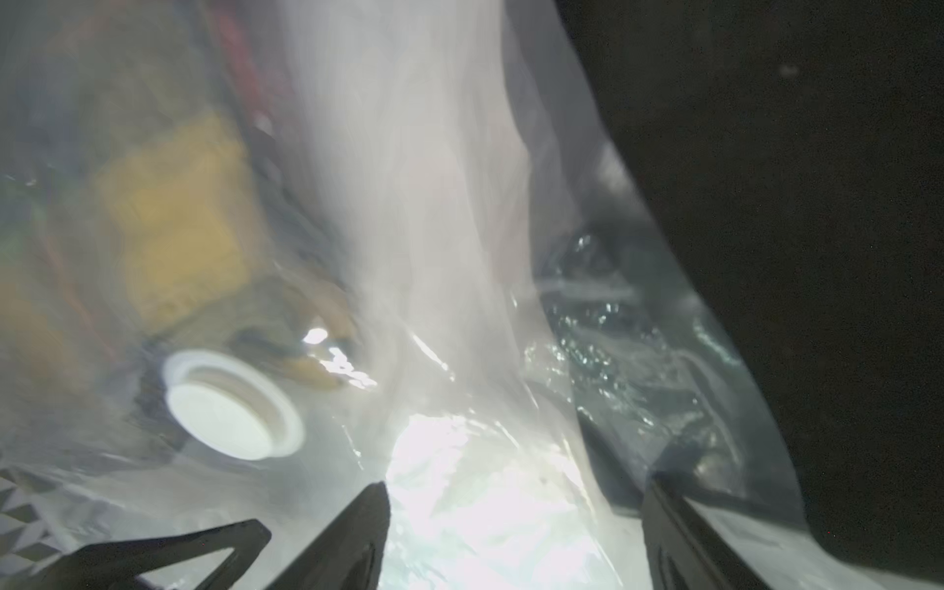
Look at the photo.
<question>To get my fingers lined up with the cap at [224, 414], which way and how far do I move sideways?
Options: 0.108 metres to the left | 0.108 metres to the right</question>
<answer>0.108 metres to the left</answer>
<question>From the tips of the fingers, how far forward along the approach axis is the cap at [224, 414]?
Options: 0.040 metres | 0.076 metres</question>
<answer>0.040 metres</answer>
